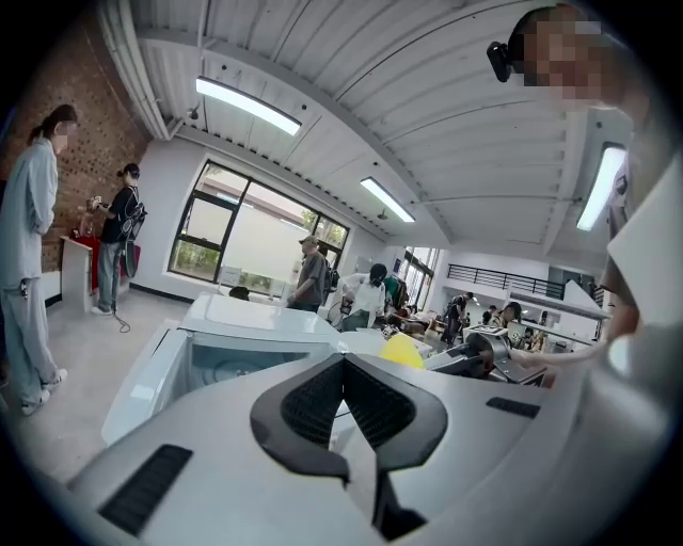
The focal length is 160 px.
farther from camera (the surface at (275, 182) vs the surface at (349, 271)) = surface at (349, 271)
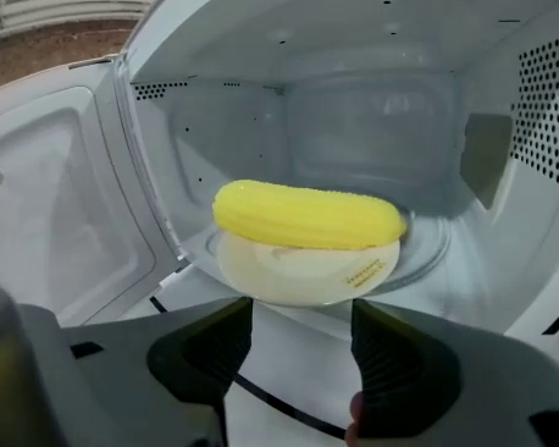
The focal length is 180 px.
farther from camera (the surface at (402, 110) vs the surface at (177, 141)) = surface at (402, 110)
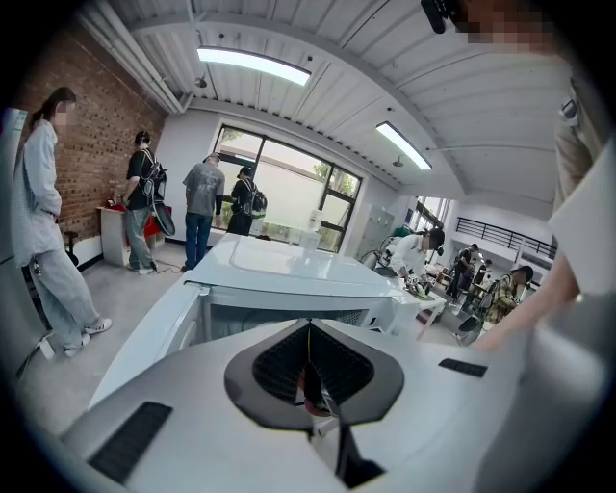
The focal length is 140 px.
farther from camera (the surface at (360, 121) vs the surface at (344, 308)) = surface at (360, 121)
